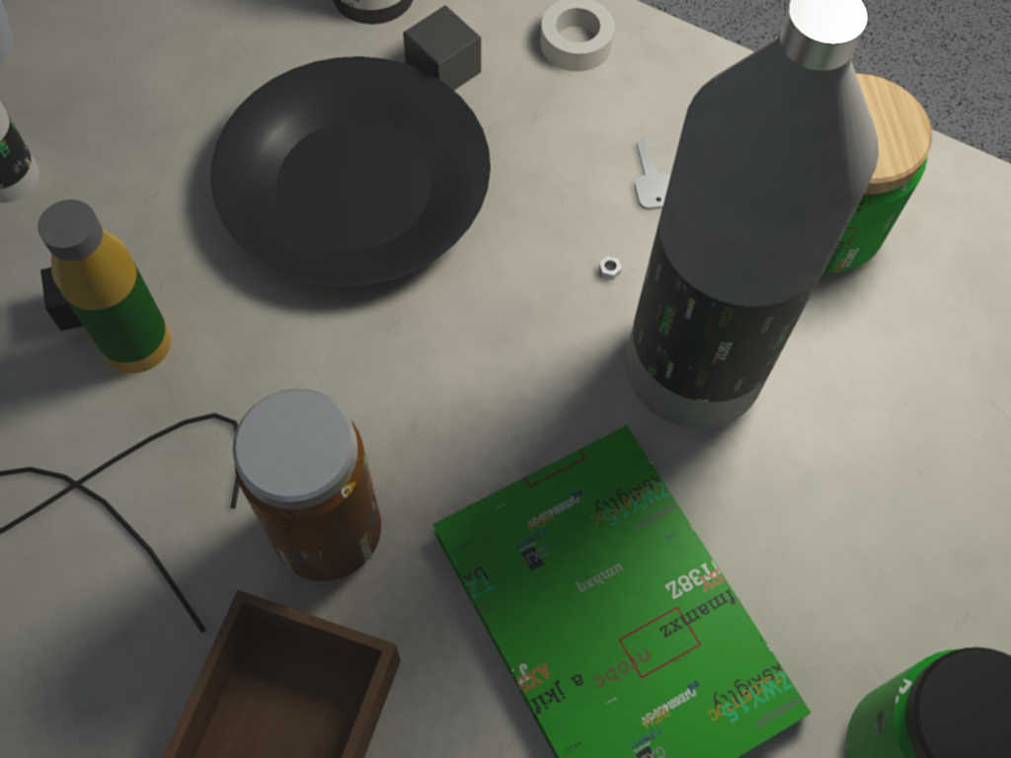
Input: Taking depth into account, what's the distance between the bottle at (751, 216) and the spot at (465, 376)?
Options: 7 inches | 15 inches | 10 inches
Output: 10 inches
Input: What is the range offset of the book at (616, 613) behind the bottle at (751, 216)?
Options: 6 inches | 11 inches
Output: 6 inches
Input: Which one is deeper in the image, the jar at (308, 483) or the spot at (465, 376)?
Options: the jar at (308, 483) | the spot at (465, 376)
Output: the spot at (465, 376)
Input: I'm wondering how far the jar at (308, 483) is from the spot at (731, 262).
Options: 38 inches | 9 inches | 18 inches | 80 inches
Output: 9 inches
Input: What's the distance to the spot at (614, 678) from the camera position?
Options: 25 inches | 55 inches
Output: 25 inches
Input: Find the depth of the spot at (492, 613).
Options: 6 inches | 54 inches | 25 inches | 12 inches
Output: 25 inches
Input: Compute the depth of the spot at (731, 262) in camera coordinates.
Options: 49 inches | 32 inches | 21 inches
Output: 21 inches
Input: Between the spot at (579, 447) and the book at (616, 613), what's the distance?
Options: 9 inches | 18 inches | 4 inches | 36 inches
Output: 4 inches
